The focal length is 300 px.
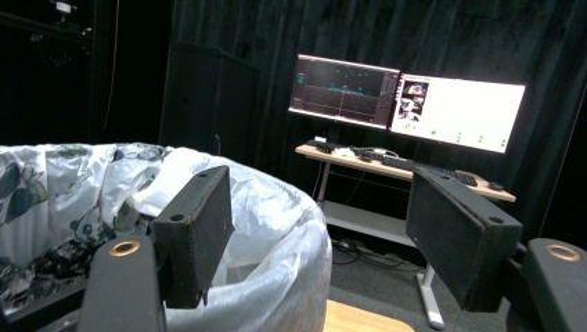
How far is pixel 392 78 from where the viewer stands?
1688mm

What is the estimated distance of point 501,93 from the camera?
4.732 feet

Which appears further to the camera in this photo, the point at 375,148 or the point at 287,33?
the point at 287,33

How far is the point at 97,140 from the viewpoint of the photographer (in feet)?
4.635

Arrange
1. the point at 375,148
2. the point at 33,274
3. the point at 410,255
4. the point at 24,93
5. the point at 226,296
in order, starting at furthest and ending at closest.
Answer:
the point at 410,255 → the point at 375,148 → the point at 24,93 → the point at 33,274 → the point at 226,296

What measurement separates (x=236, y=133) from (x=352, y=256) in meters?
1.125

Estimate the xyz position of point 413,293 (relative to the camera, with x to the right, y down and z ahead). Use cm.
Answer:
(69.6, 73.0, 171.7)

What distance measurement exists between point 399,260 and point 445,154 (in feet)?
2.541

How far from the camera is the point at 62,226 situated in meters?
0.259

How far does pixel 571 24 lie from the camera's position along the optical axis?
5.220ft

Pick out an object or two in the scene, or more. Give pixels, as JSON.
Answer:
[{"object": "bag", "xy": [270, 208]}]

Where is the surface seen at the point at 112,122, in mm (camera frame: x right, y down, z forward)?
(-869, -217, 1447)

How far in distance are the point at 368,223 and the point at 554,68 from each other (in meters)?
1.325

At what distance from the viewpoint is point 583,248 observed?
3.137ft

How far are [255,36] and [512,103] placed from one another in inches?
63.17

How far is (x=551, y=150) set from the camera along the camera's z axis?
5.528 feet

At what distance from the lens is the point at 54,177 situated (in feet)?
0.838

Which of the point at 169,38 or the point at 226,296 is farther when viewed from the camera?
the point at 169,38
